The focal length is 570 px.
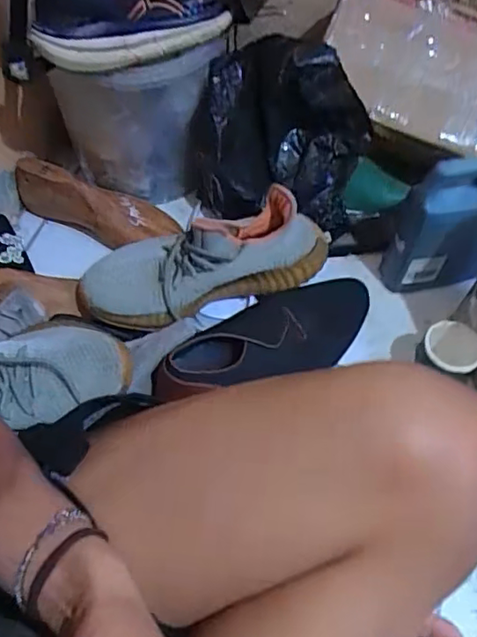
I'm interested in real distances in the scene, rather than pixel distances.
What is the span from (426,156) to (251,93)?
0.789 feet

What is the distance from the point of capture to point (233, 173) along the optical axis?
29.18 inches

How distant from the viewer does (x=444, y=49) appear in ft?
2.392

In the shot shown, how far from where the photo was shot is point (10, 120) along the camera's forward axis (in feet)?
2.533

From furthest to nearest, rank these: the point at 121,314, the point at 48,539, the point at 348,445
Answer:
the point at 121,314 > the point at 48,539 > the point at 348,445

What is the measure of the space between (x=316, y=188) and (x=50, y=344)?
1.340 feet

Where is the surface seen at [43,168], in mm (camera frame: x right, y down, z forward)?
(-261, -200, 759)

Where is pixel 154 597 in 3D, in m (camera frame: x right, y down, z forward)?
(-0.048, 0.158, 0.317)

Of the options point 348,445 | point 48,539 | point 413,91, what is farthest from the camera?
point 413,91

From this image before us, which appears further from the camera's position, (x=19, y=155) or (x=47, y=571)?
(x=19, y=155)

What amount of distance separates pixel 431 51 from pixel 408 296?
30.1cm

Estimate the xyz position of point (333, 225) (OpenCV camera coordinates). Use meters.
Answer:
(0.133, -0.130, 0.815)

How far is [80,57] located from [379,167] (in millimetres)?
405

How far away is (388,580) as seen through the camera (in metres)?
0.292

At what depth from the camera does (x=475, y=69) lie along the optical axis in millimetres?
722

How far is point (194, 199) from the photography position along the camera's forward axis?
84.8 centimetres

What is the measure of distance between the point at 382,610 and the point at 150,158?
62.8cm

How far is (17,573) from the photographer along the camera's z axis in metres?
0.309

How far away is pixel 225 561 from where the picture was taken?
0.309m

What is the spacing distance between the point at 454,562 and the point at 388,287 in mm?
520

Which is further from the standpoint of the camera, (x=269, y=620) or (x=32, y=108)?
(x=32, y=108)

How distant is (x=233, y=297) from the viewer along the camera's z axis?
0.723 meters

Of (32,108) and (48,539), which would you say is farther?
(32,108)
